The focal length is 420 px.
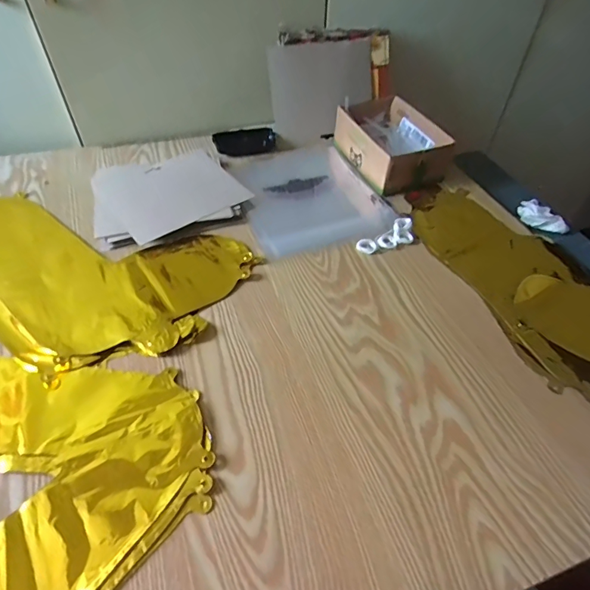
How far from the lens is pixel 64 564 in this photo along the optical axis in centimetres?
33.8

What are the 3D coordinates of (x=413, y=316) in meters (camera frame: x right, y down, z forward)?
(0.148, 0.027, 0.528)

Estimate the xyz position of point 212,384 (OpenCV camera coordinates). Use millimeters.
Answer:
(-89, 96, 454)

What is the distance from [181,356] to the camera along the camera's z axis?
1.568 ft

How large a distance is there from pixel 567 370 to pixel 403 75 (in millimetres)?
990

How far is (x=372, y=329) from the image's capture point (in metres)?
0.509

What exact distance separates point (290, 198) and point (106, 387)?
39.2 centimetres

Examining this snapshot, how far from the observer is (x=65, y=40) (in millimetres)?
646

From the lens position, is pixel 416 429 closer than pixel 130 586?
No

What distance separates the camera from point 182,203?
65.8 centimetres

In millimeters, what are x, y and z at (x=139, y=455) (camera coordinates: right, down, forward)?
(-145, 149, 395)

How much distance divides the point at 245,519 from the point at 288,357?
17.3 centimetres

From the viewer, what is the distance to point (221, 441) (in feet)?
1.352

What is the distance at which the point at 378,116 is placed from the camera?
794 millimetres

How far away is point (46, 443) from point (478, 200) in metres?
0.688

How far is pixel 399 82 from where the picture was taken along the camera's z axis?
47.40 inches

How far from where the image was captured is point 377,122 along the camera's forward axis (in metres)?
0.791

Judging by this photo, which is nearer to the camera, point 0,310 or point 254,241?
point 0,310

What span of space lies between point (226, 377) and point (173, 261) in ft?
0.641

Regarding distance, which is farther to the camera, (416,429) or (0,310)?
(0,310)

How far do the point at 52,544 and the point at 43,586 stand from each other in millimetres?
29

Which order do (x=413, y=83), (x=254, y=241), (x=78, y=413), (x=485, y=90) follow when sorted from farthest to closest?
(x=413, y=83), (x=485, y=90), (x=254, y=241), (x=78, y=413)

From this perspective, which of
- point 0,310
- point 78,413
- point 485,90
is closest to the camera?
point 78,413
